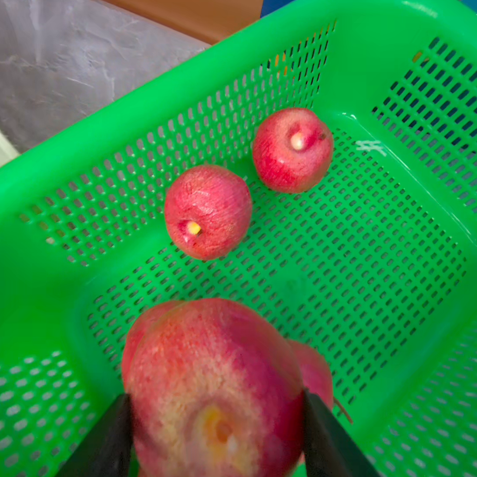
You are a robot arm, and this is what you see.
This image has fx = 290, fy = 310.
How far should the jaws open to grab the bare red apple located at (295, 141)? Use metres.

0.058 metres

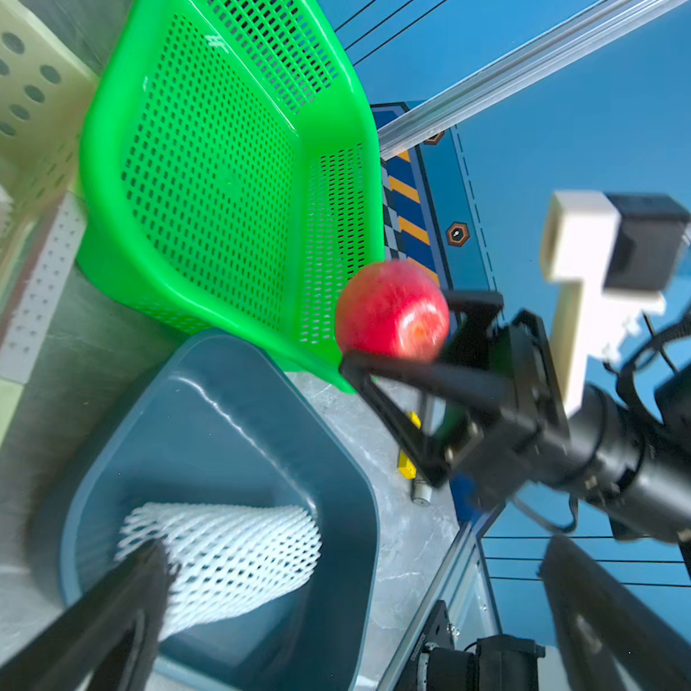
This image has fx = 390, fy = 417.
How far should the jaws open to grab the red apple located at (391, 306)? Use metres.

0.059 metres

